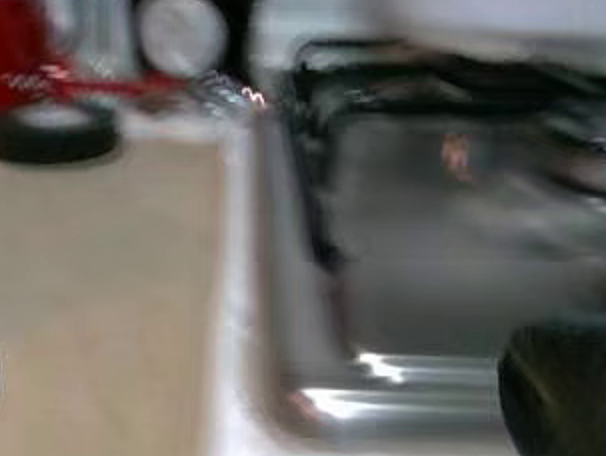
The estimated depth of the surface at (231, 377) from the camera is 21cm.
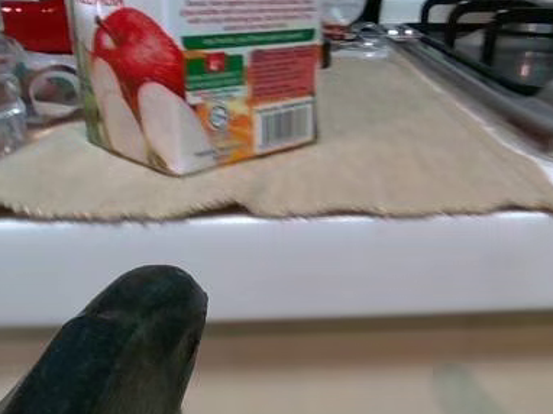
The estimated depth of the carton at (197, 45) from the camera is 19cm.
